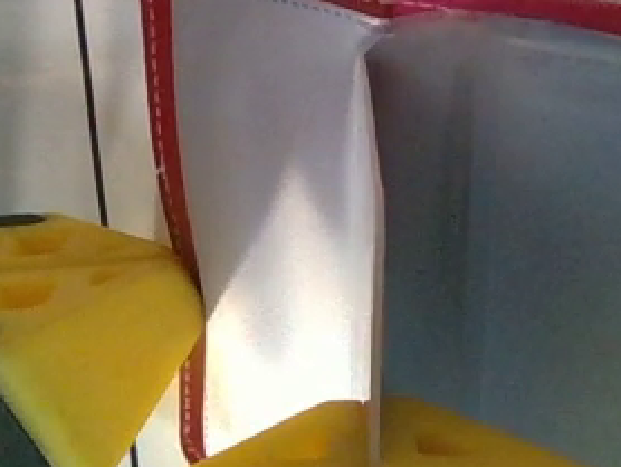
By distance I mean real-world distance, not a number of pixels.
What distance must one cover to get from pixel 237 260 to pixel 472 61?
2.65 inches

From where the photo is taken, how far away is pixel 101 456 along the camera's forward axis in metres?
0.16

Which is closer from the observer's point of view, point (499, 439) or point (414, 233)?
point (499, 439)

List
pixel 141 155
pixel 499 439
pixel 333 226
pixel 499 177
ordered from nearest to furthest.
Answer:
pixel 499 439 → pixel 499 177 → pixel 333 226 → pixel 141 155

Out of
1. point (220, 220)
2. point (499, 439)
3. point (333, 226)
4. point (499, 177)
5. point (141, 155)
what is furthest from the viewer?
point (141, 155)

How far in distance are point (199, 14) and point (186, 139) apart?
2.5 cm

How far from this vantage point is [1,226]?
0.593 ft

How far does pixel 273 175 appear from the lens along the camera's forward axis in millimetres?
143

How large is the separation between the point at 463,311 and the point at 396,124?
2.6cm

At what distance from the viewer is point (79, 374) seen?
0.15 m

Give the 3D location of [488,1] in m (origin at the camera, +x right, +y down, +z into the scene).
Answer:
(0.022, -0.028, 0.104)

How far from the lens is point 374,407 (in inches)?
3.29

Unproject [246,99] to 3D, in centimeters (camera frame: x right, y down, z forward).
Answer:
(-1.0, -2.2, 14.5)

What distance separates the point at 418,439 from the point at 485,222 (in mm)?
35

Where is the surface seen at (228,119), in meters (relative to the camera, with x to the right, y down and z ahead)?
(-0.014, -0.020, 0.151)

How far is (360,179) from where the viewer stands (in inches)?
4.88

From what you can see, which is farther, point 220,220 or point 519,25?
point 220,220

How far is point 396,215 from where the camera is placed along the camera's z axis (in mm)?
120

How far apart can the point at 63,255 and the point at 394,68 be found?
0.08 metres

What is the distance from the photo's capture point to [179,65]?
16.0cm

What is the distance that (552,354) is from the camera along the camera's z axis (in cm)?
10.6

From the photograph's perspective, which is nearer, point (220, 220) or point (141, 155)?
point (220, 220)

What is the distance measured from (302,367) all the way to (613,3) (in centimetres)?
8.2
